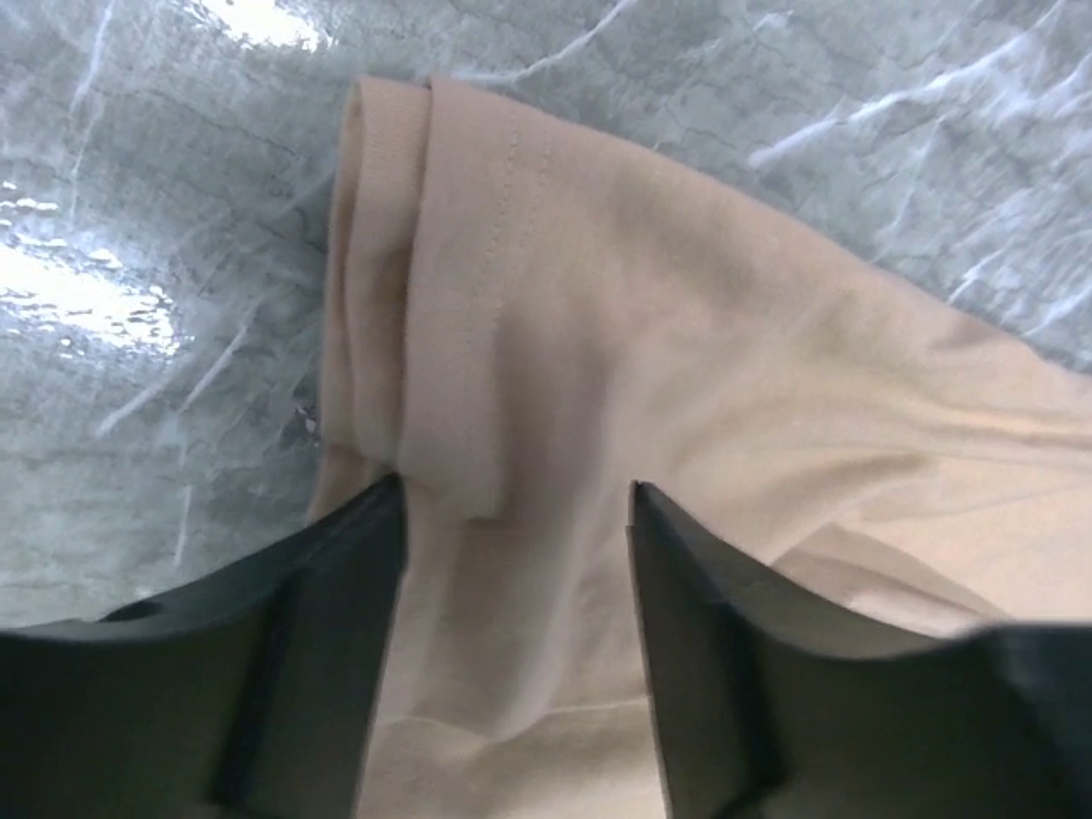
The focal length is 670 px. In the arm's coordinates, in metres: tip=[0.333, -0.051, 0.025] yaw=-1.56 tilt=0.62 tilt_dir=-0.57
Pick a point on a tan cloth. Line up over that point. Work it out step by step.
Tan cloth: pixel (567, 319)
Going straight down, the gripper lands at: (508, 481)
Gap right in the picture ≈ 0.013 m
Gap up in the picture ≈ 0.038 m
Picture right, in the arm's axes = (cos(yaw), sin(yaw)) = (cos(-1.56), sin(-1.56)) = (0.011, -1.000)
Picture up, in the arm's axes = (-sin(yaw), cos(yaw)) = (1.000, 0.011)
Move = gap right × picture right + gap up × picture up = 0.013 × (0.011, -1.000) + 0.038 × (1.000, 0.011) = (0.038, -0.013) m
Goal = tip + move = (0.333, -0.051) + (0.038, -0.013) = (0.371, -0.064) m
Distance to move = √(0.038² + (-0.013)²) = 0.040 m
Already lined up (within 0.02 m)? 0.040 ≥ 0.02, so no
